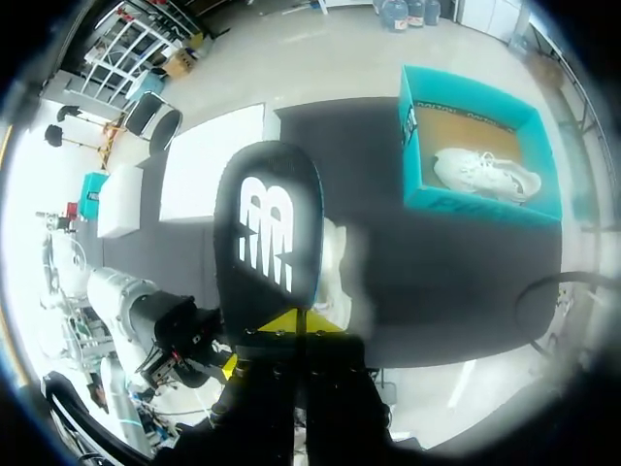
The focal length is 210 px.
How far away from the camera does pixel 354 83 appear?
1223mm

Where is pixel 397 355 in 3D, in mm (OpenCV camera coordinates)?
(232, 302, 407)

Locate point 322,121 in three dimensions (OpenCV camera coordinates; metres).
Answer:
(0.049, -0.299, 0.487)

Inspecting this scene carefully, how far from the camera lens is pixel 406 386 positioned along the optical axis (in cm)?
102.5

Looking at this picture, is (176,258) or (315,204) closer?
(315,204)

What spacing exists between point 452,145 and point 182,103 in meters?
2.745

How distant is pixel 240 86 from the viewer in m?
1.548

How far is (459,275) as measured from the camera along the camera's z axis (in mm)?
371

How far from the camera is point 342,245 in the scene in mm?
449

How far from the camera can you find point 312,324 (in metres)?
0.103

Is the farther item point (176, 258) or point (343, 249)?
point (176, 258)

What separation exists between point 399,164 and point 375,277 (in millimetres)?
268

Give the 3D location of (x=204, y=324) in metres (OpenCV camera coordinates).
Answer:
(-0.104, 0.094, 0.181)

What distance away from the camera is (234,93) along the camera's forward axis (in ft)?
5.124

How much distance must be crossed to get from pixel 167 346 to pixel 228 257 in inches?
4.49

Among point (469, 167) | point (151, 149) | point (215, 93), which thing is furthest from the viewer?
point (215, 93)

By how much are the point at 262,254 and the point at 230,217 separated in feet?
0.110

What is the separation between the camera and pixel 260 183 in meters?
0.127

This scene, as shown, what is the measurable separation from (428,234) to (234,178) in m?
0.427

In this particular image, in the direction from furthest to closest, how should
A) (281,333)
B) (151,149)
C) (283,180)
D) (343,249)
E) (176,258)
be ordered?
(151,149) → (176,258) → (343,249) → (283,180) → (281,333)

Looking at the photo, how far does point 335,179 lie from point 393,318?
359 millimetres

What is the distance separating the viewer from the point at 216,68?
1699mm

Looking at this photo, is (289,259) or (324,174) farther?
(324,174)
